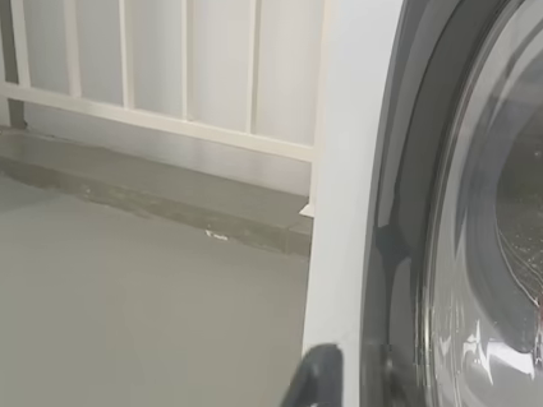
distance from camera to the spot at pixel (162,292)?
1.35 meters
Taking depth into account, what's the distance between the spot at pixel (363,147) and the spot at pixel (10,179)?
1.71 meters
Which has the lower depth value, the spot at pixel (10,179) or the spot at pixel (170,303)?
the spot at pixel (170,303)
What's the camera depth reading for the spot at pixel (91,378)?
1.04 meters
How much farther into the scene does the spot at pixel (7,33) lie than the spot at pixel (293,97)?
0.29 meters
At what distance from the camera does the spot at pixel (363,147) appear?
0.54 meters
Kindly provide the distance between the spot at pixel (91,378) and the spot at pixel (162,292).
0.33 meters
